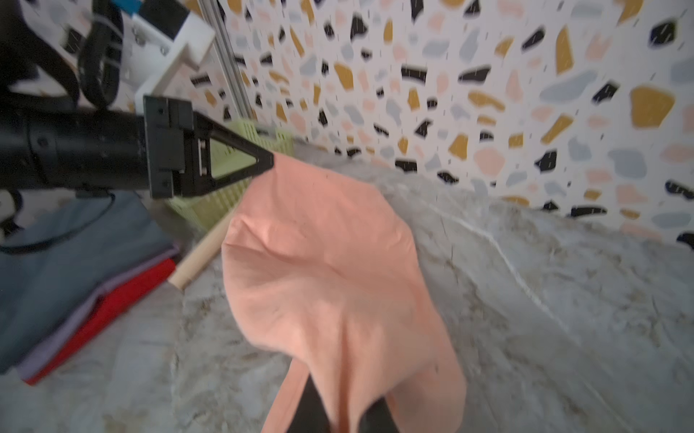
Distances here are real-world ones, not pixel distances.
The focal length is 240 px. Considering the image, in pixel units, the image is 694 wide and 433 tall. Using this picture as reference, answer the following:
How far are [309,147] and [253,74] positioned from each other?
0.242 meters

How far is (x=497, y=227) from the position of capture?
446 millimetres

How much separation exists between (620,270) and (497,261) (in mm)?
171

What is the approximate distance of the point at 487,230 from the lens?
0.442m

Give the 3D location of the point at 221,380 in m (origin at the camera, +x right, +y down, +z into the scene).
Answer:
(-0.152, 0.199, 0.310)

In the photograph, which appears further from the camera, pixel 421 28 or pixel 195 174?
pixel 421 28

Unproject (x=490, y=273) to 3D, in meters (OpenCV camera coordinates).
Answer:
(0.234, 0.088, 0.382)

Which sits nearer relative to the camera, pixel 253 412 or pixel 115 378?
pixel 253 412

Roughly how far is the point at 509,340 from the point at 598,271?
197 mm

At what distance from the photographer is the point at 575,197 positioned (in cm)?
45.0

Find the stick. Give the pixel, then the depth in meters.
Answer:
(199, 254), 0.422 meters

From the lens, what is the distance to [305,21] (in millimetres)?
524

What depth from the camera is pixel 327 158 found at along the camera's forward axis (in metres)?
0.655

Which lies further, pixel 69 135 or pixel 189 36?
pixel 189 36

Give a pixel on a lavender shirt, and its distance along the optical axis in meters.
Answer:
[71,322], 0.343 meters

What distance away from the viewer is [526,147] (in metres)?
0.448

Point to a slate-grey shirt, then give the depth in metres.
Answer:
(75, 240), 0.393 metres

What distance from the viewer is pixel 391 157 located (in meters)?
0.611

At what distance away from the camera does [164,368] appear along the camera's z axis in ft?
1.069

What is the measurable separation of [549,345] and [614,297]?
135mm

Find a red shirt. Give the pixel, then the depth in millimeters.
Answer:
[124,296], 380 millimeters
